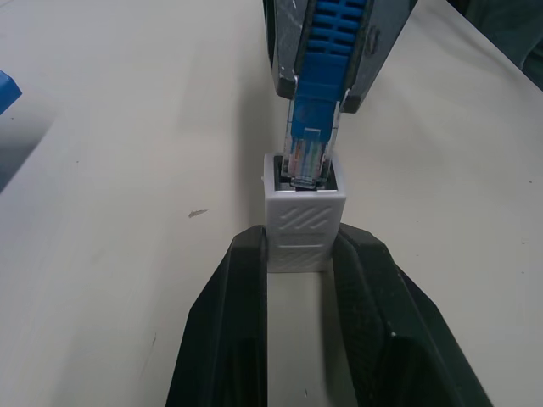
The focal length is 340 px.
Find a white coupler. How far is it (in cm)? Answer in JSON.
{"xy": [303, 222], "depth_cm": 8.7}
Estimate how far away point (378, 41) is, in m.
0.068
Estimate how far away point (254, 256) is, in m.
0.075
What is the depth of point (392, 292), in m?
0.065
